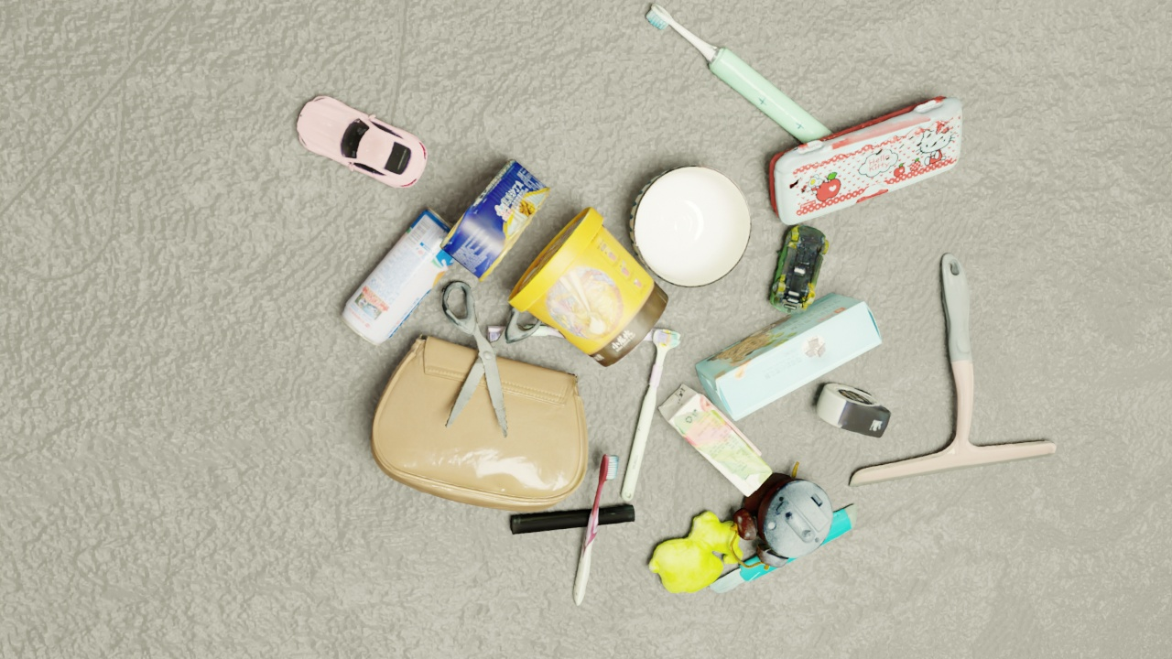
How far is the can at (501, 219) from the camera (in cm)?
76.4
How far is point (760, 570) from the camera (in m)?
0.923
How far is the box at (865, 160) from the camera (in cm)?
83.6
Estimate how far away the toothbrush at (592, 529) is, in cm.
87.3
